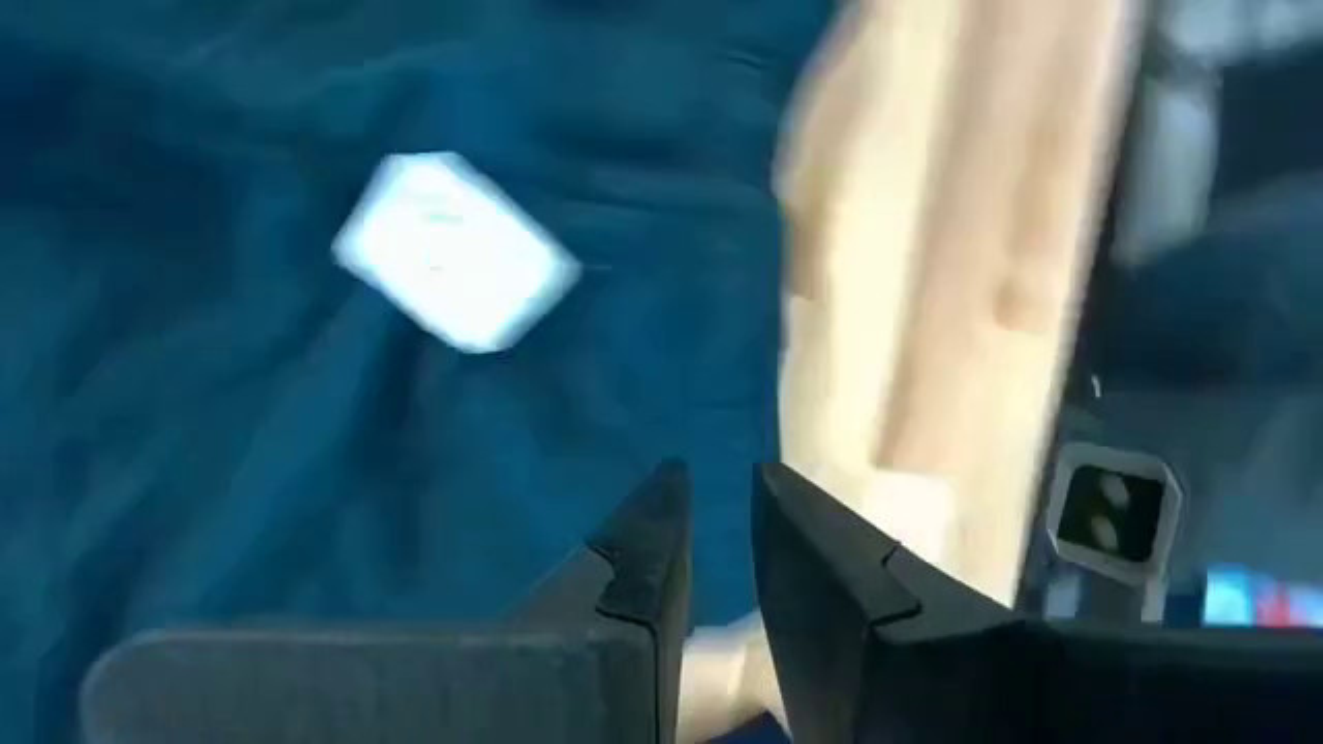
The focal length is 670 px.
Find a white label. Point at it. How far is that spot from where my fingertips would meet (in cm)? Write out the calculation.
Where the fingertips would meet: pixel (728, 494), depth ≈ 11.0 cm
White label: pixel (439, 240), depth ≈ 19.0 cm
Ahead = object depth - fingertip depth = 19.0 - 11.0 = 8.0 cm
Right of the fingertips ≈ -7.5 cm
Down from the fingertips ≈ -5.8 cm
Distance = sqrt(ahead^2 + right^2 + down^2) = sqrt(8.0^2 + (-7.5)^2 + (-5.8)^2) = 12.4 cm
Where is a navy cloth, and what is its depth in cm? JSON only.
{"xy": [273, 463], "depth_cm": 18.1}
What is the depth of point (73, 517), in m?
0.165
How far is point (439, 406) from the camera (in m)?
0.196
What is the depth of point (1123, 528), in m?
0.262
